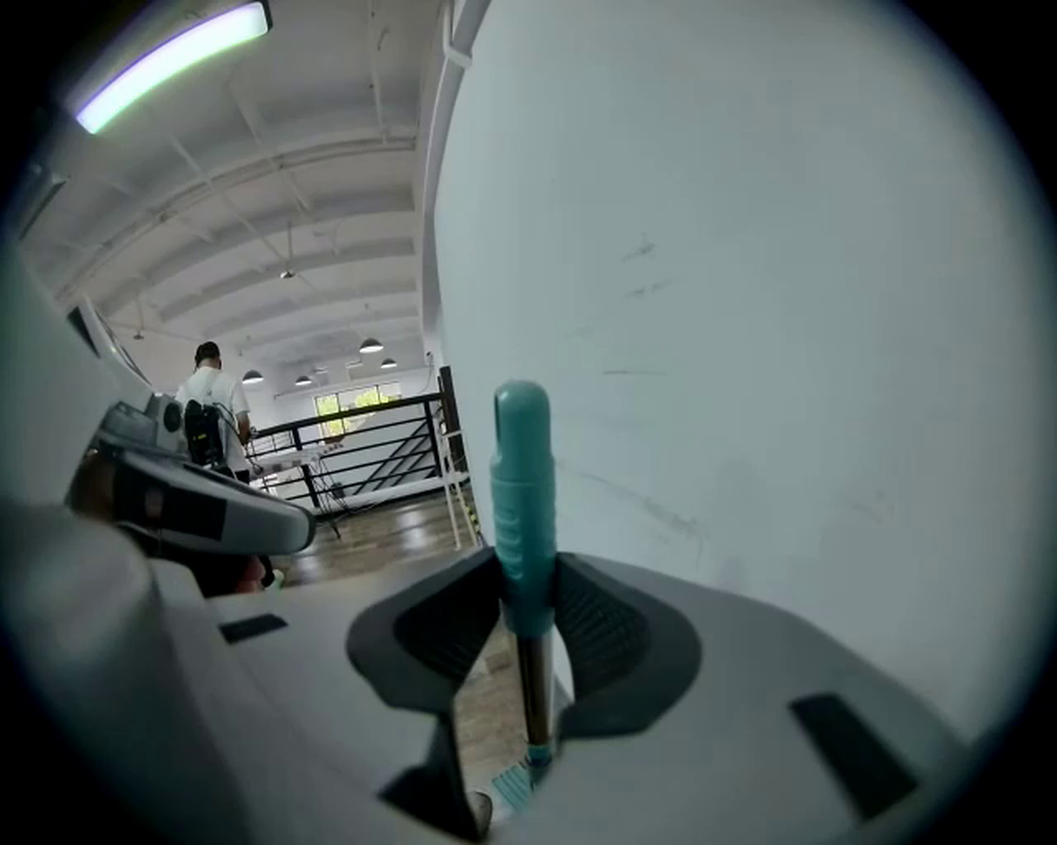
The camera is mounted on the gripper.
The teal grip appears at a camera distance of 8 cm.
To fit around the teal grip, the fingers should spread 2 cm.
